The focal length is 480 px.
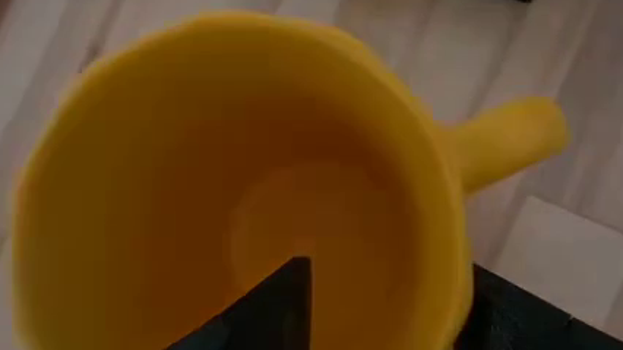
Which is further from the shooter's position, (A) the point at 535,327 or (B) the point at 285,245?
(B) the point at 285,245

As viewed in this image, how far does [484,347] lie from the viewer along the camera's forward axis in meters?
0.081

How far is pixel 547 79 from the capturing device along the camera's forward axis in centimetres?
17.4

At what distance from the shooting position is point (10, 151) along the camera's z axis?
0.697 feet

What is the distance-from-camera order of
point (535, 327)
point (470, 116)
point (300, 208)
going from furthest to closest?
point (470, 116) → point (300, 208) → point (535, 327)

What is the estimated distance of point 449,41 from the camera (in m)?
0.184

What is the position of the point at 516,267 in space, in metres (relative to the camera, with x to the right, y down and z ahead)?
(0.076, 0.034, 0.168)

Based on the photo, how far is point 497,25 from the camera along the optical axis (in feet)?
0.593

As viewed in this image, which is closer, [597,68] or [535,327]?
[535,327]

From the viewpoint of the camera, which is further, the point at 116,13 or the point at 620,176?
the point at 116,13

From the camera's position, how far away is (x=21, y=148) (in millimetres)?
212

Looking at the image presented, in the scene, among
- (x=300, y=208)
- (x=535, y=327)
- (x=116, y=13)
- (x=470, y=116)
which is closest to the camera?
(x=535, y=327)

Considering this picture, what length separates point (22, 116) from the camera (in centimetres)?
21.4

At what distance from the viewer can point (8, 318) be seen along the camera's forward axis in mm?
202

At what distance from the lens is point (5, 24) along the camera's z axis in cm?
22.1

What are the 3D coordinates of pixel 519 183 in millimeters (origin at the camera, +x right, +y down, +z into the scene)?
(78, 3, 171)

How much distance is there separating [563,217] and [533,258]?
19mm

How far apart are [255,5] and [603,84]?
0.139 meters

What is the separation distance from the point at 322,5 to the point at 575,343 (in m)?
0.164

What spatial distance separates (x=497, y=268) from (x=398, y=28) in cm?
10.0

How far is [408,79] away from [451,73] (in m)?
0.016

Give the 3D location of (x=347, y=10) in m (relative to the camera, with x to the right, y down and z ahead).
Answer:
(0.015, -0.065, 0.193)

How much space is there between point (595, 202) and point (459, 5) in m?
0.091
